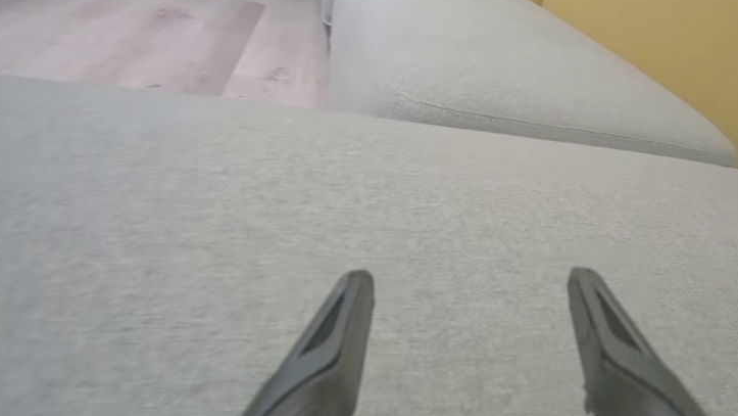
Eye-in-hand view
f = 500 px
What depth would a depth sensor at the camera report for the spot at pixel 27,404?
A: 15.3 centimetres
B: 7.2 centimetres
A: 15.3 centimetres
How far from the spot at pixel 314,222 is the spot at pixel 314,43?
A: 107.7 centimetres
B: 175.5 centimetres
B: 175.5 centimetres
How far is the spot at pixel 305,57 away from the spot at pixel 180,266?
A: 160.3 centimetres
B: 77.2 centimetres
A: 160.3 centimetres
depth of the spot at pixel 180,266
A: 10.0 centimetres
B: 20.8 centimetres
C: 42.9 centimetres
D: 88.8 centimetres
B: 20.8 centimetres
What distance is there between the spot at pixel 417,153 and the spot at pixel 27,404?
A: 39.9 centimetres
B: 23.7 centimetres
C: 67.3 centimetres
B: 23.7 centimetres
